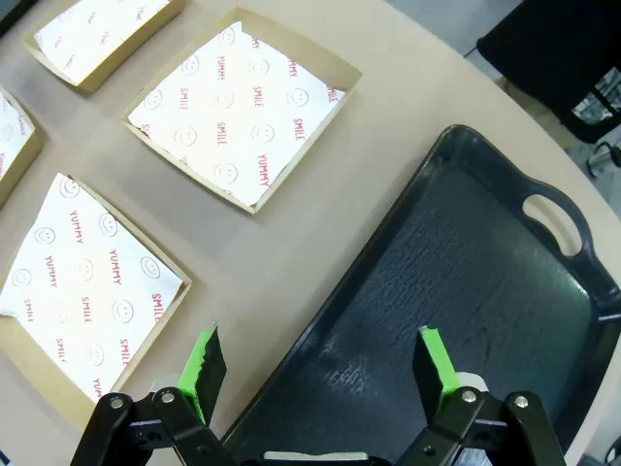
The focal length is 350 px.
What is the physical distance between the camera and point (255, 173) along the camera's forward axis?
0.26 meters

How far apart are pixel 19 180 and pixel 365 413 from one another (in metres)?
0.35

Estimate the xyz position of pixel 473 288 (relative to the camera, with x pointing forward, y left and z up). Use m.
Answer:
(0.264, -0.132, -0.039)

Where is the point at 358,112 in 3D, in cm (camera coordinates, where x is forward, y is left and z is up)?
(28.2, -4.0, 10.9)

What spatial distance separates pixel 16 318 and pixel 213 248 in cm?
19.1

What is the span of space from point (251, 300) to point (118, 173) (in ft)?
0.48

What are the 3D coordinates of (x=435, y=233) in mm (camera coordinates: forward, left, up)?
(268, -98, 6)

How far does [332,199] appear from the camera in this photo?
10.46 inches

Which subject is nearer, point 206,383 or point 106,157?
point 206,383

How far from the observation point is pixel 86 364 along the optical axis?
0.721ft

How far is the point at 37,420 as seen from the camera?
0.20 m

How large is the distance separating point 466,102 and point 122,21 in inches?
13.90

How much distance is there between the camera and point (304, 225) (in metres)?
0.26

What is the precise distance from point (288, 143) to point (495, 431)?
0.24 metres

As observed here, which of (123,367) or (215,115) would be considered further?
(215,115)

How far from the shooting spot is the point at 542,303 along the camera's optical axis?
0.897ft

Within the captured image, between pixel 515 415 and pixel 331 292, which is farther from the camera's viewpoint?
pixel 331 292

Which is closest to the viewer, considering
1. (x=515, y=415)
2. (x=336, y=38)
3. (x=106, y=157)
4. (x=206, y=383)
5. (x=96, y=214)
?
(x=515, y=415)

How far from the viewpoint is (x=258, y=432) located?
0.733 ft

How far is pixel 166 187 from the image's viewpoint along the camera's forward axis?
0.25 m

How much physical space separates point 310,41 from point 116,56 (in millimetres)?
169

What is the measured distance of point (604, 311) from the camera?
0.917 feet

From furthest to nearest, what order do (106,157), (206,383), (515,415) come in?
(106,157)
(206,383)
(515,415)
